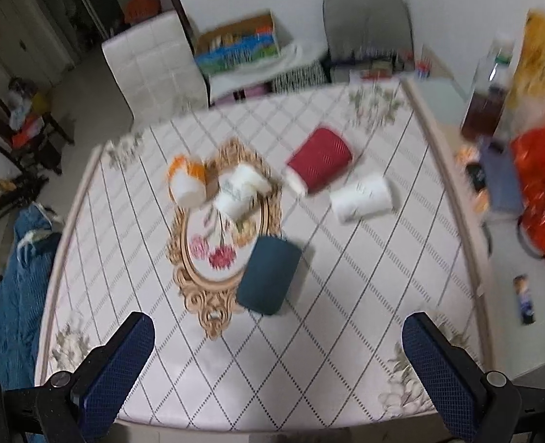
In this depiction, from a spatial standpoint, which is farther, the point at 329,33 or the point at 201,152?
the point at 329,33

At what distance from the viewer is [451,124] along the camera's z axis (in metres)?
0.55

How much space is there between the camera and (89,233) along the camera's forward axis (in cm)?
61.5

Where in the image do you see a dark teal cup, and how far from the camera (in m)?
[270,282], 0.411 m

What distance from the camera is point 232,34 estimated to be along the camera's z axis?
3.886 feet

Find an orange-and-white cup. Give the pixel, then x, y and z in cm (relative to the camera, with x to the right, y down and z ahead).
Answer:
(185, 181), at (-15.8, -7.3, 52.9)

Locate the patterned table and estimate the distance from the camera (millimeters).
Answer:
[353,297], 424 millimeters

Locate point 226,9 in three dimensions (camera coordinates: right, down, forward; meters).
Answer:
(-0.213, -0.962, 1.100)

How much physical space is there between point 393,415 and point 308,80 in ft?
3.90

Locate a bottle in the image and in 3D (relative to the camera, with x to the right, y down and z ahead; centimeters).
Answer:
[486, 107], at (40.9, -22.1, 43.4)

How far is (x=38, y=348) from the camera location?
789mm

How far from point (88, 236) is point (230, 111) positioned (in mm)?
459

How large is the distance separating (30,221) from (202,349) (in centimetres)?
113.8

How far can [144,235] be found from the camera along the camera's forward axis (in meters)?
0.57

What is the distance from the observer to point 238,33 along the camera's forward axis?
118.1cm

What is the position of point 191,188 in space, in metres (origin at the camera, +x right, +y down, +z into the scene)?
(-0.147, -0.061, 0.530)

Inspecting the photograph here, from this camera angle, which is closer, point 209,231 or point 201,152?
point 209,231

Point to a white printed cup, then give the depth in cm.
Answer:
(241, 189), 49.7 cm

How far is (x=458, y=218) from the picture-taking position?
44.2 centimetres

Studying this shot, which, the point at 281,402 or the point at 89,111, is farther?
the point at 89,111

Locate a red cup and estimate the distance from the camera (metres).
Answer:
(319, 159), 0.488 metres

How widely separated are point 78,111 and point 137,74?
6.540 feet

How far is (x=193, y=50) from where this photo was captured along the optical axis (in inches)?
45.81
